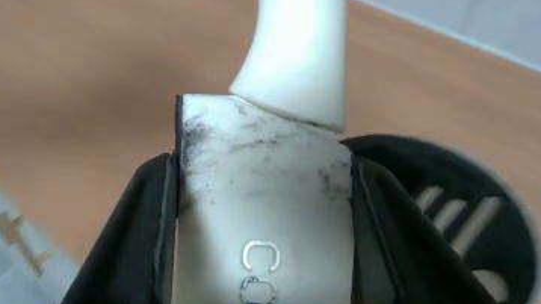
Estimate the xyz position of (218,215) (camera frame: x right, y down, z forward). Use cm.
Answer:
(-1.4, 1.7, 13.0)

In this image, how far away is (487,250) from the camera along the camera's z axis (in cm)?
27.4

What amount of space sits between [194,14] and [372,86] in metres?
0.33

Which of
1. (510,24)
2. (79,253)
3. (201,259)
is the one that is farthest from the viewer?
(510,24)

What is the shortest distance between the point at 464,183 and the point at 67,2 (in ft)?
2.59

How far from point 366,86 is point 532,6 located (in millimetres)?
222

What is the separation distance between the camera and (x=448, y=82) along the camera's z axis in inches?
27.65

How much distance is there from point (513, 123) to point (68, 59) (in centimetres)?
62.6

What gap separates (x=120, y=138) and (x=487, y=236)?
46.0 cm

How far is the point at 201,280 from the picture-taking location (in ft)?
0.42

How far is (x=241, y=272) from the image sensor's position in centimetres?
12.7

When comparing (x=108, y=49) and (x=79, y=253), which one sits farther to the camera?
(x=108, y=49)

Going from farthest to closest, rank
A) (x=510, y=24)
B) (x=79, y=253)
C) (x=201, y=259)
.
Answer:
(x=510, y=24), (x=79, y=253), (x=201, y=259)

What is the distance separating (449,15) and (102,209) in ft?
1.80

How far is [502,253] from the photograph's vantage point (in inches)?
10.76

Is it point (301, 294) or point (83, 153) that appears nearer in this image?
point (301, 294)

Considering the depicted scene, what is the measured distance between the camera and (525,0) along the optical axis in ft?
2.16

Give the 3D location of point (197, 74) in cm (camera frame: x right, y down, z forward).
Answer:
(-10.7, -11.0, 70.9)

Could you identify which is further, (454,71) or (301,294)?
(454,71)

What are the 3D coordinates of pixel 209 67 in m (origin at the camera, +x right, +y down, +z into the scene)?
(-0.091, -0.122, 0.721)

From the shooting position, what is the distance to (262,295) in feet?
0.42

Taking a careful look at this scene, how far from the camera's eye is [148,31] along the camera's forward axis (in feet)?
2.60

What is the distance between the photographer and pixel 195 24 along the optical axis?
31.73 inches
